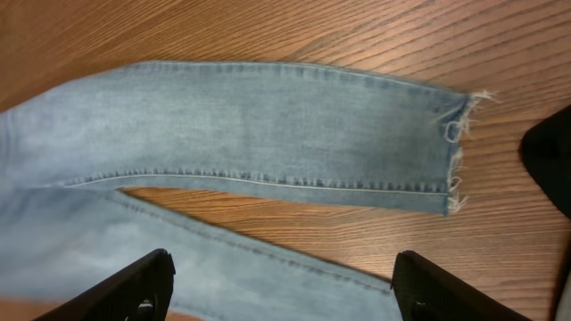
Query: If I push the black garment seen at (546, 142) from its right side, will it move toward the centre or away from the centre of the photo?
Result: toward the centre
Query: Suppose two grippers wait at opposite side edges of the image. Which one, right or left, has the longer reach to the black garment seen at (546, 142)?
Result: left
